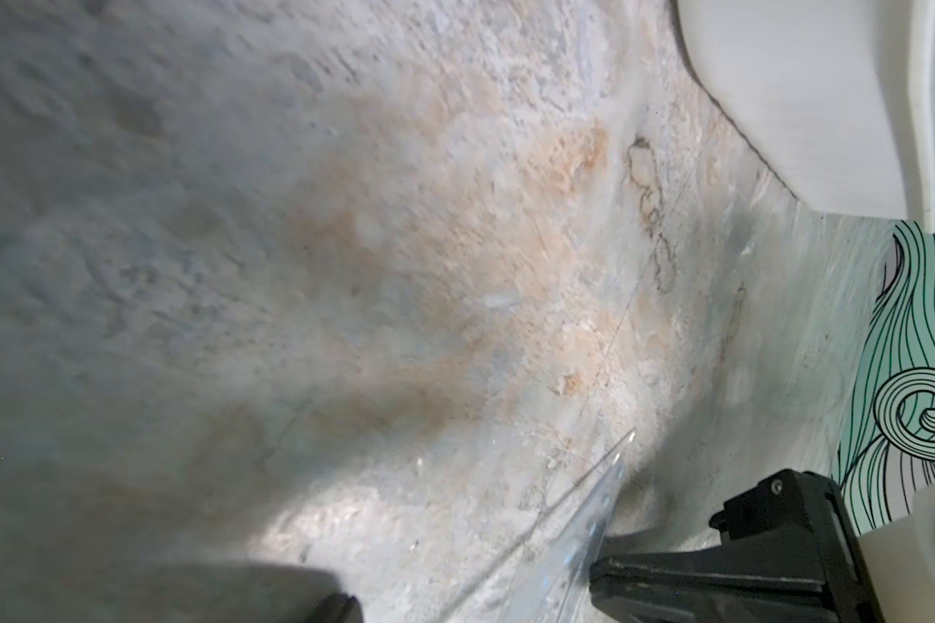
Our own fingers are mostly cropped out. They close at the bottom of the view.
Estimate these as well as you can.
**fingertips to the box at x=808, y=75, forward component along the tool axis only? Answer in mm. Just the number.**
86

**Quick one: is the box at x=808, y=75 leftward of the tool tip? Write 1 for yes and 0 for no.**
0

